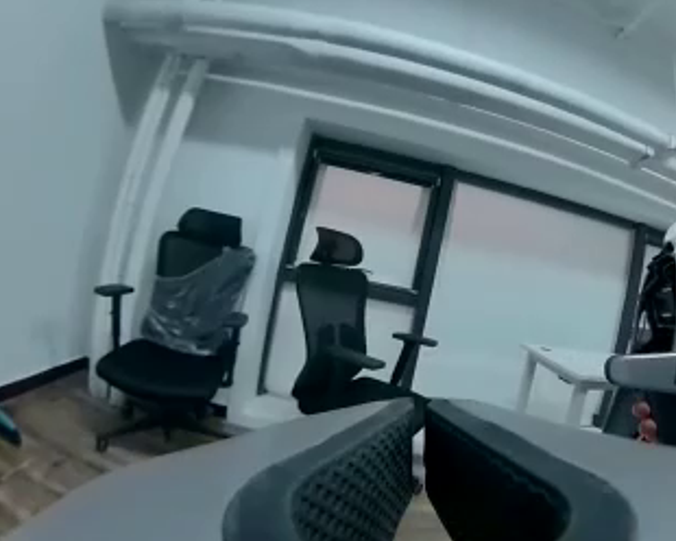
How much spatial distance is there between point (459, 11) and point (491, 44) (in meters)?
0.308

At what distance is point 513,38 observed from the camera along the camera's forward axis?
62.18 inches

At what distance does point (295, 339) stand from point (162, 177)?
1281 millimetres

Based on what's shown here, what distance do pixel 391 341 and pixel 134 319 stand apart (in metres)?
1.556

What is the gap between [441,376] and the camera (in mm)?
2165

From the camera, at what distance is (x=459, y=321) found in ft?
7.047

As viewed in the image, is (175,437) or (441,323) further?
(441,323)

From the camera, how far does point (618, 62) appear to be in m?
1.523

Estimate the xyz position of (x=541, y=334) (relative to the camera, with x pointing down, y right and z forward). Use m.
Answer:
(0.510, 1.471, 2.105)

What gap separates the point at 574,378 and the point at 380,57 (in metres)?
1.837

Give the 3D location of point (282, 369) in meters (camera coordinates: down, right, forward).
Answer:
(0.676, -0.389, 2.271)

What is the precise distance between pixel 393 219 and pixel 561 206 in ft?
4.303

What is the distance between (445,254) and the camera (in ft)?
7.025

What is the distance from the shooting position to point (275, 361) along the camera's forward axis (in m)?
2.272

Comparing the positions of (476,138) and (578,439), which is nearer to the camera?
(578,439)

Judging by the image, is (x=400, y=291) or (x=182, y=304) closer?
(x=182, y=304)

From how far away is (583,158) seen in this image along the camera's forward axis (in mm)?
1663

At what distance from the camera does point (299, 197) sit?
7.094ft

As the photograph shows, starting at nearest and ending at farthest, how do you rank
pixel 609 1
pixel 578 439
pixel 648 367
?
pixel 578 439 → pixel 648 367 → pixel 609 1

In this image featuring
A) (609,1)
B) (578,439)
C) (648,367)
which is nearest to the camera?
(578,439)

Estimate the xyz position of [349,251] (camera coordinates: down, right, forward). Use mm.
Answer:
(-100, 62, 1788)

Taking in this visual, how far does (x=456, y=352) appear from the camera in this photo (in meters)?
2.155

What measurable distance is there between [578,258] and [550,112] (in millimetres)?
1264
